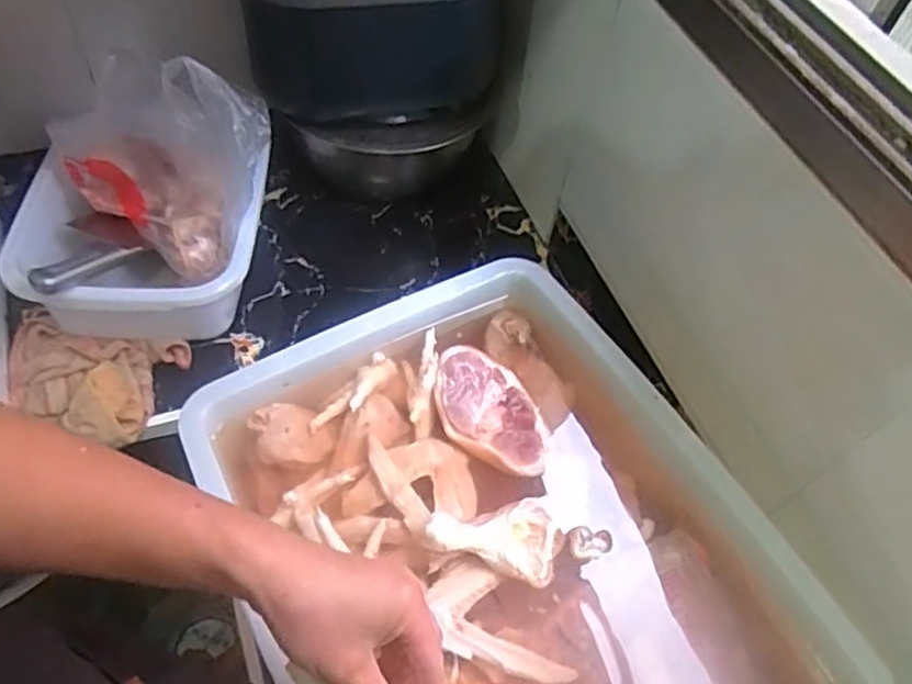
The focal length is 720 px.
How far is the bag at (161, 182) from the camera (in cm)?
76.0
